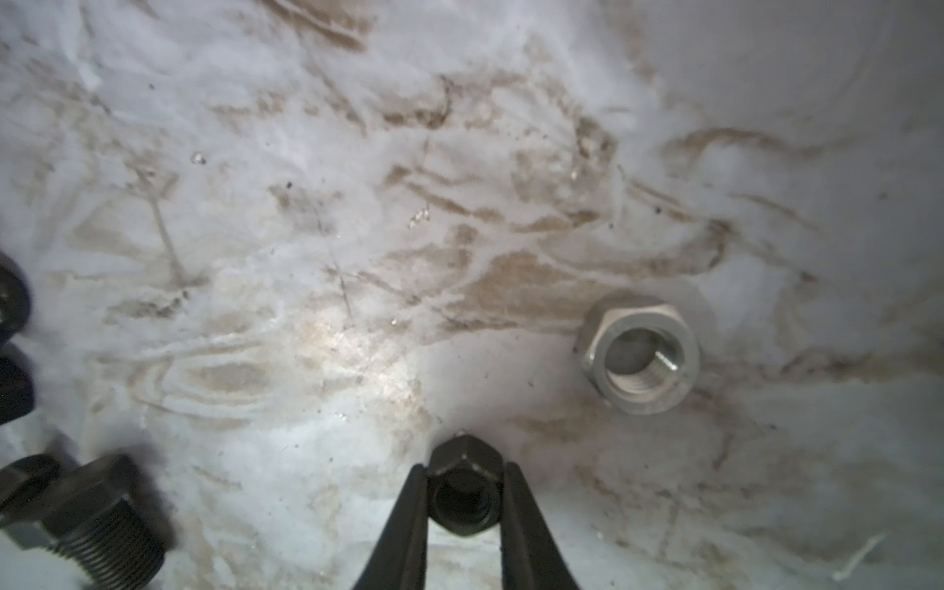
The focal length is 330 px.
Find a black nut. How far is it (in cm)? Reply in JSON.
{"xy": [467, 465], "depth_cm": 8.7}
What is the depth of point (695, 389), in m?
0.086
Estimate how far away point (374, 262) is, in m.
0.091
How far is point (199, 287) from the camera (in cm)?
10.0
